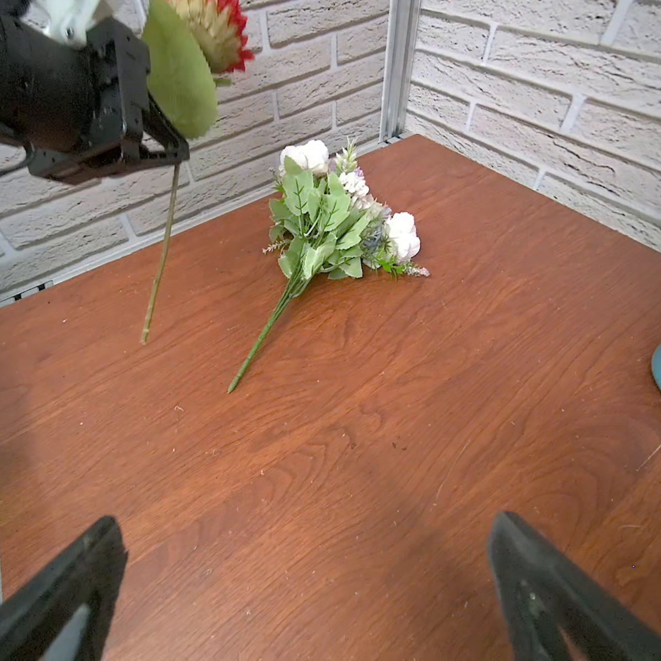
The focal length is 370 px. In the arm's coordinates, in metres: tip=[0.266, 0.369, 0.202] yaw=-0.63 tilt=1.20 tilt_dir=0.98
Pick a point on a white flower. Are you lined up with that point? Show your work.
White flower: at (310, 155)
Where the gripper would land if lowered vertically: (325, 620)
Offset right in the image ≈ 0.002 m
Offset up in the image ≈ 0.377 m
Image right, in the arm's axes = (cos(yaw), sin(yaw)) = (cos(-0.63), sin(-0.63)) = (0.808, -0.589)
Image up, in the arm's axes = (-sin(yaw), cos(yaw)) = (0.589, 0.808)
Move = offset right · image right + offset up · image up = 0.002 · (0.808, -0.589) + 0.377 · (0.589, 0.808) = (0.224, 0.303) m
Goal = tip + move = (0.266, 0.369) + (0.224, 0.303) = (0.490, 0.672) m
Distance to move = √(0.224² + 0.303²) = 0.377 m
Lined up (within 0.02 m)? 0.377 ≥ 0.02, so no
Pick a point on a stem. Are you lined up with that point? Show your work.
Stem: at (167, 235)
Where the gripper would land if lowered vertically: (325, 620)
Offset right in the image ≈ -0.145 m
Offset up in the image ≈ 0.287 m
Image right, in the arm's axes = (cos(yaw), sin(yaw)) = (cos(-0.63), sin(-0.63)) = (0.808, -0.589)
Image up, in the arm's axes = (-sin(yaw), cos(yaw)) = (0.589, 0.808)
Move = offset right · image right + offset up · image up = -0.145 · (0.808, -0.589) + 0.287 · (0.589, 0.808) = (0.052, 0.317) m
Goal = tip + move = (0.266, 0.369) + (0.052, 0.317) = (0.318, 0.686) m
Distance to move = √(0.052² + 0.317²) = 0.321 m
Lined up (within 0.02 m)? 0.321 ≥ 0.02, so no
